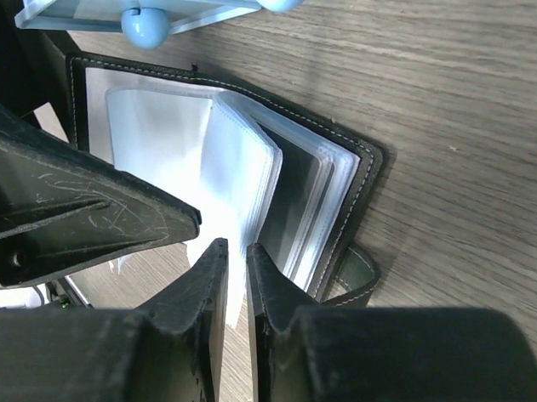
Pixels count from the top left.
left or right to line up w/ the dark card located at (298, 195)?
right
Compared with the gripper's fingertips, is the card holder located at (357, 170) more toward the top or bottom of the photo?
top
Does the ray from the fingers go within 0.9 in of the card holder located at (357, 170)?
no
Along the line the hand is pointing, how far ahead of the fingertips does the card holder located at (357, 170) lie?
1.3 cm
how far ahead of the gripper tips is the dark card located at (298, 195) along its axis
1.6 cm
